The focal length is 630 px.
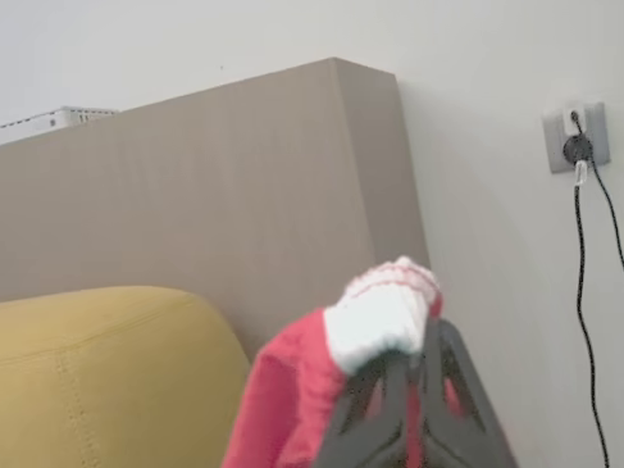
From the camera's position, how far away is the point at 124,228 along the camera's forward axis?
851mm

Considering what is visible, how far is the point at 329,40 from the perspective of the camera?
1004 mm

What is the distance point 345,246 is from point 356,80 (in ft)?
0.67

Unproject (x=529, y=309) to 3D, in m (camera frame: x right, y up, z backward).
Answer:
(0.339, -0.117, -0.934)

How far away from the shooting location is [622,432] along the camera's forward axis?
92.2cm

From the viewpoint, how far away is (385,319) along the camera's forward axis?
0.299 ft

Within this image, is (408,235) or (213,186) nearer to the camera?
(213,186)

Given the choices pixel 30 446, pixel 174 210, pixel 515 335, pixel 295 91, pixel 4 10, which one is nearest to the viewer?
pixel 30 446

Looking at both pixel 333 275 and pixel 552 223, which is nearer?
pixel 333 275

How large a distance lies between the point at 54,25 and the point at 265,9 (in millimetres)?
395

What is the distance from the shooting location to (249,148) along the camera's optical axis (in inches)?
29.91

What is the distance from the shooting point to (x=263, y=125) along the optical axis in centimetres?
74.8

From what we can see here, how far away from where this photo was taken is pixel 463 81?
936 mm

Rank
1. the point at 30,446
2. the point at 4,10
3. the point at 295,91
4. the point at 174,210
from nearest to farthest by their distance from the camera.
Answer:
the point at 30,446 → the point at 295,91 → the point at 174,210 → the point at 4,10

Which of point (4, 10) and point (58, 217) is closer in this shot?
point (58, 217)

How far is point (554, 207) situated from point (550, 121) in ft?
0.41

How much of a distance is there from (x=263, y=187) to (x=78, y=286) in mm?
314

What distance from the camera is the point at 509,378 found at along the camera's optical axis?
3.149ft

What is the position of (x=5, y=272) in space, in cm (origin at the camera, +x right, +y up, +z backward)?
(-42.3, -5.7, -94.2)

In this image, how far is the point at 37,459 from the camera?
0.59 metres

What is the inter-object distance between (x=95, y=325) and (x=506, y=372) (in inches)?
24.37

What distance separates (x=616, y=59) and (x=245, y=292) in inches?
23.89

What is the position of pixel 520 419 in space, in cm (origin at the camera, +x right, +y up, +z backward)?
(34.1, -30.5, -97.1)
